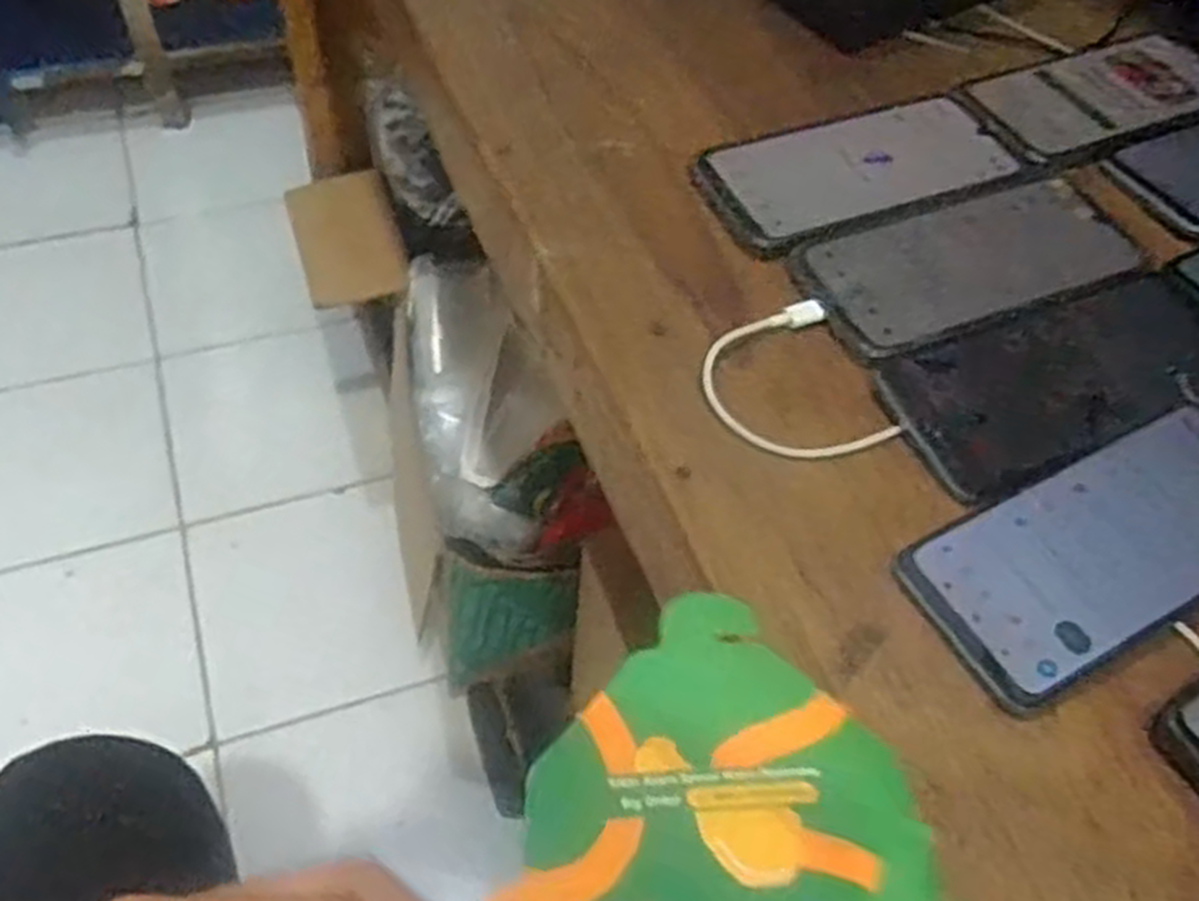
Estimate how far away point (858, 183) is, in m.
0.55
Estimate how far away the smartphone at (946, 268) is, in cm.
51.1
